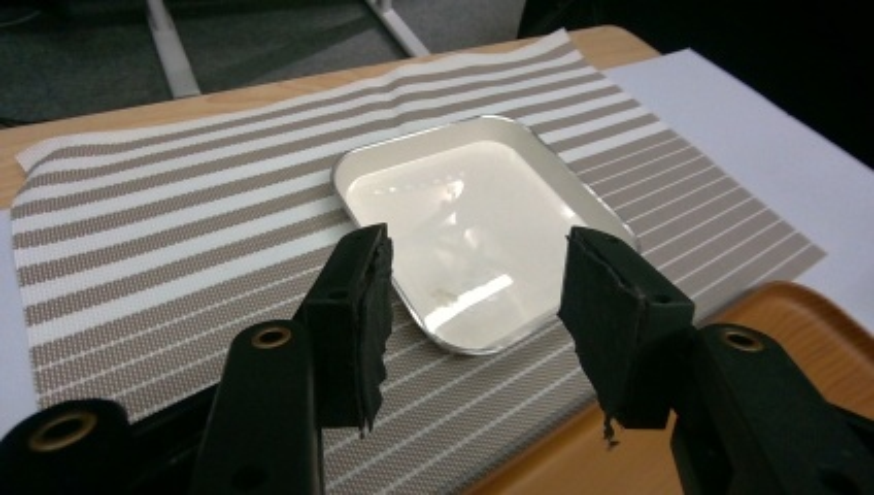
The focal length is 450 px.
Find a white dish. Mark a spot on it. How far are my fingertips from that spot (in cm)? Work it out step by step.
Where the fingertips would meet: at (475, 277), depth: about 11.4 cm
White dish: at (477, 196), depth: about 29.5 cm
Forward = object depth - fingertip depth = 29.5 - 11.4 = 18.1 cm
Right of the fingertips: about 1.7 cm
Down from the fingertips: about -4.1 cm
Total distance = sqrt(forward^2 + right^2 + down^2) = sqrt(18.1^2 + 1.7^2 + (-4.1)^2) = 18.6 cm
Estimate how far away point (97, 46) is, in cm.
129.2
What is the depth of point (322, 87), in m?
0.36
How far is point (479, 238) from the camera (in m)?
0.27
